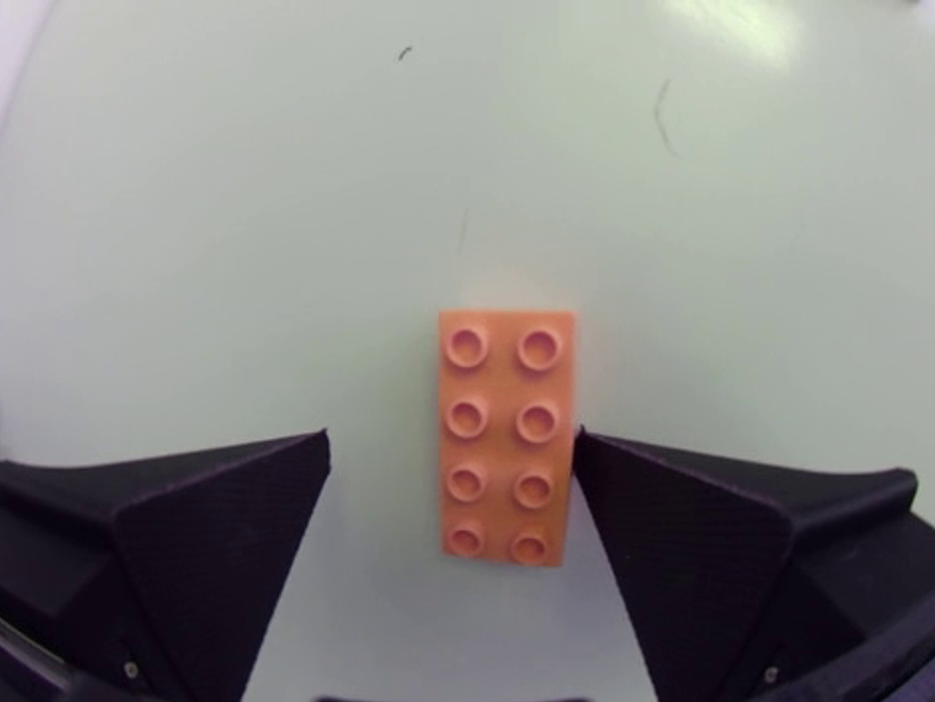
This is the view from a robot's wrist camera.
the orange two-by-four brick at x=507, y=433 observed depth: 10 cm
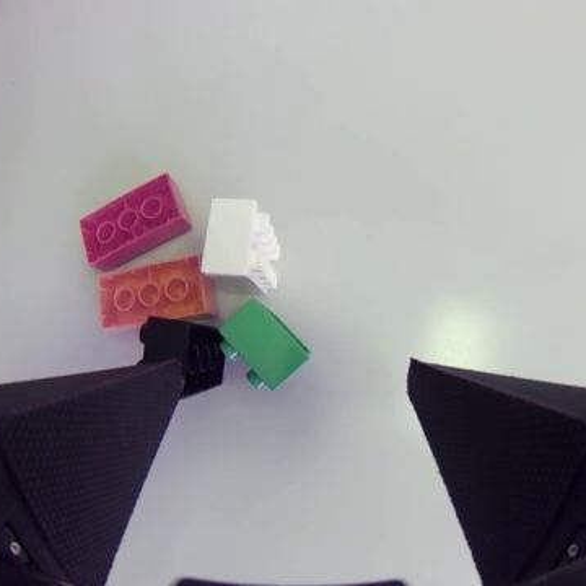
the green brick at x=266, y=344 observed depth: 14 cm
